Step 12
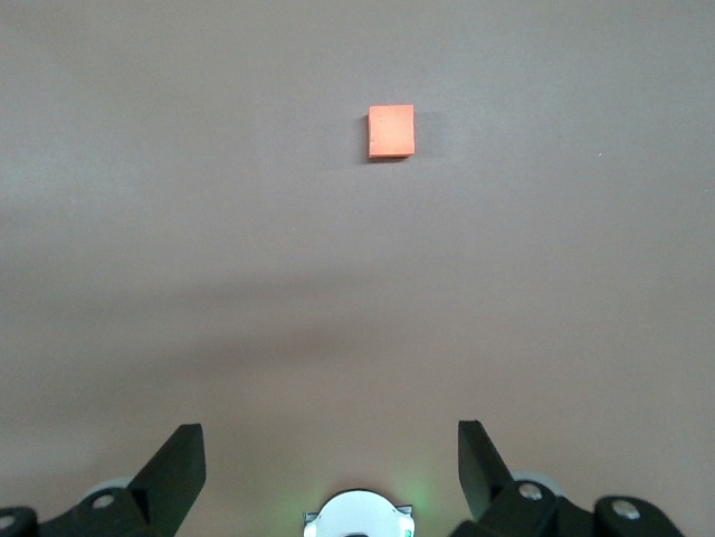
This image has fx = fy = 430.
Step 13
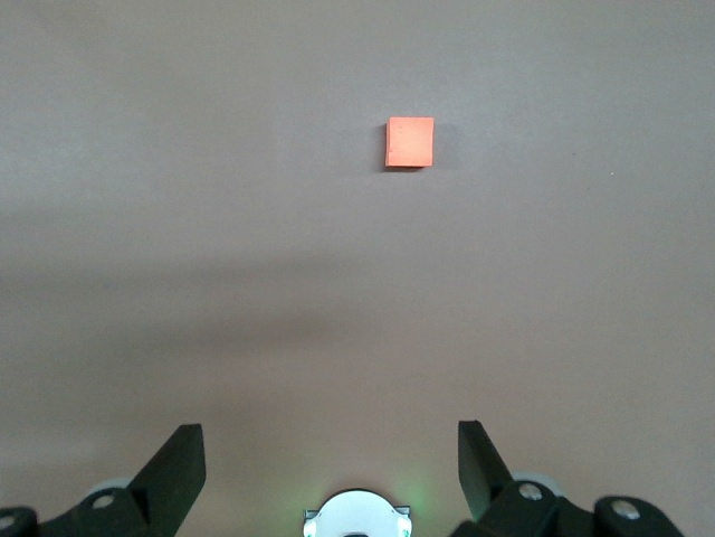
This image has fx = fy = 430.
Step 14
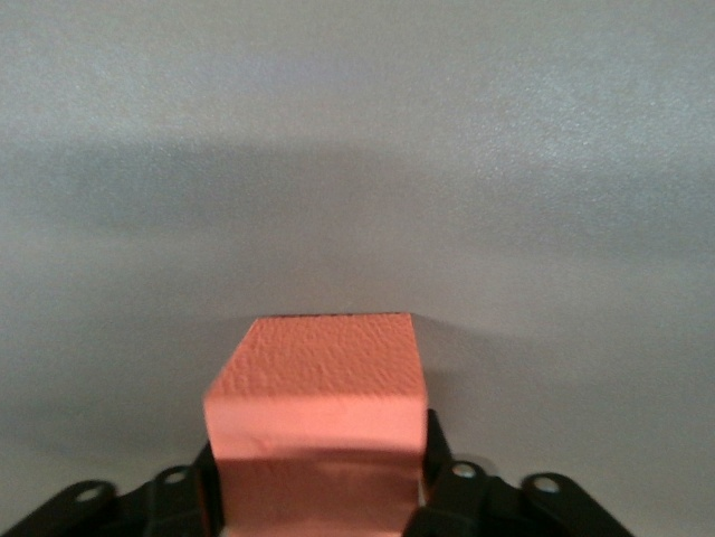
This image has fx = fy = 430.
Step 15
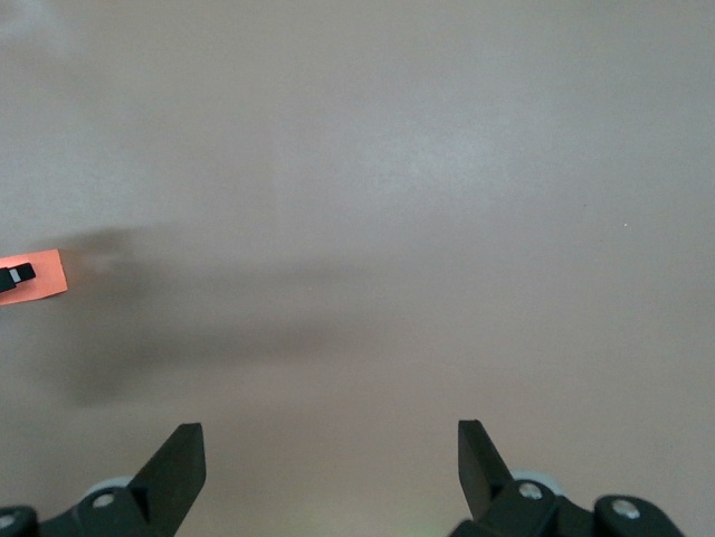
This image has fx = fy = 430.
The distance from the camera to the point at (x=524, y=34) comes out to 58.6 cm.
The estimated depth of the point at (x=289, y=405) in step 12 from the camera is 70.8 cm.
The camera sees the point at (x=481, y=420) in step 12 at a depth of 70.8 cm.
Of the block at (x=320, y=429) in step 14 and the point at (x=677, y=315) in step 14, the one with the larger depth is the point at (x=677, y=315) in step 14.
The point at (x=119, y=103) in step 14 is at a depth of 15.6 cm.
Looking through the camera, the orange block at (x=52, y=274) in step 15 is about 61.7 cm away.
